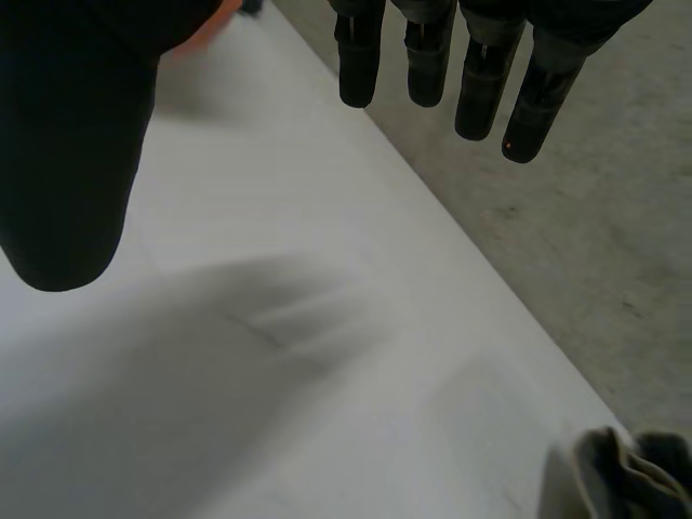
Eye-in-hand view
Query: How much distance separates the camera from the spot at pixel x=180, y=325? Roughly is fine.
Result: around 203 mm
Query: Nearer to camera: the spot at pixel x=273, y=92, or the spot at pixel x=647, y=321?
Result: the spot at pixel x=273, y=92
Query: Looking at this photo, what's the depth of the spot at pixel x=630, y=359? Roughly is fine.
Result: around 576 mm
